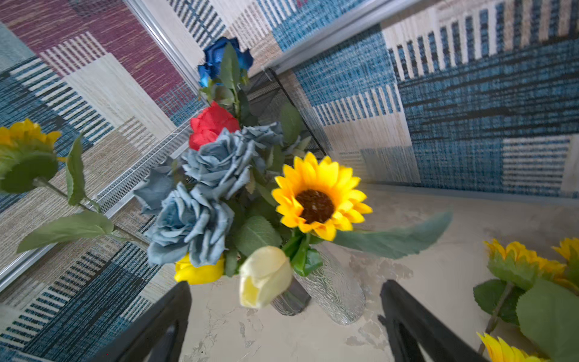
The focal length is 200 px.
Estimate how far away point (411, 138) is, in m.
0.450
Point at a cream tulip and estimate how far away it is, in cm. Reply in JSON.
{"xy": [264, 275], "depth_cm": 13.6}
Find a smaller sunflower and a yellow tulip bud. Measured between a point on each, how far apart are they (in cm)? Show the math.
Smaller sunflower: pixel (318, 203), depth ≈ 16.9 cm
Yellow tulip bud: pixel (197, 271), depth ≈ 19.3 cm
Offset in the image plane ≈ 12.8 cm
Depth offset = 19.3 - 16.9 = 2.4 cm
Total distance = √(offset in the image plane² + depth offset²) = √(12.8² + 2.4²) = 13.0 cm
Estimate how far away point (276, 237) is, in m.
0.197
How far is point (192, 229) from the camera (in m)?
0.189
